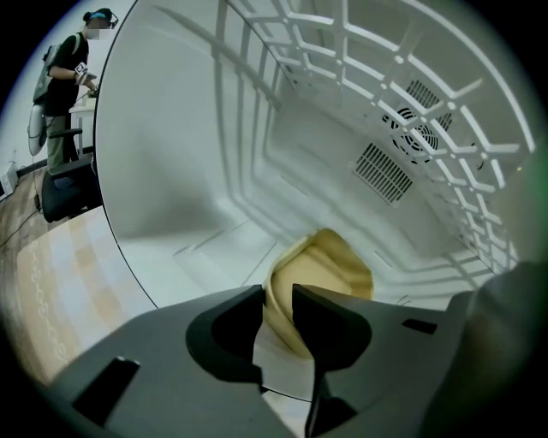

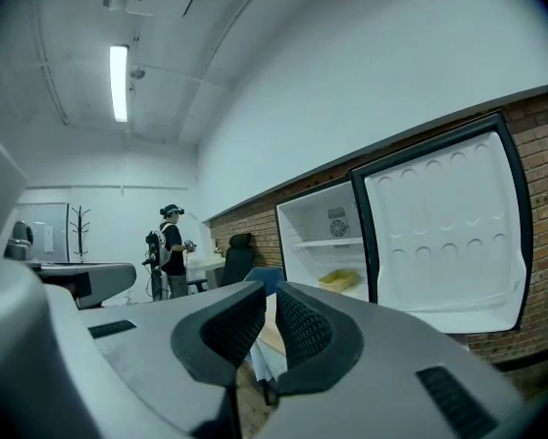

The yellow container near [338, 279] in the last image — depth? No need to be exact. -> 64cm
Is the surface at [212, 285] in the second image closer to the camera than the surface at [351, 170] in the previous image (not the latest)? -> no
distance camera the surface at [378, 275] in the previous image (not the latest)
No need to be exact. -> 22cm
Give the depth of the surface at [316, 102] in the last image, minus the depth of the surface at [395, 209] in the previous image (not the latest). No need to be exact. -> 64cm
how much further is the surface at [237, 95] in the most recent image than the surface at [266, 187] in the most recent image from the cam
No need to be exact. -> 29cm
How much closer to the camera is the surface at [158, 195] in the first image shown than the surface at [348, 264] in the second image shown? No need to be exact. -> 60cm
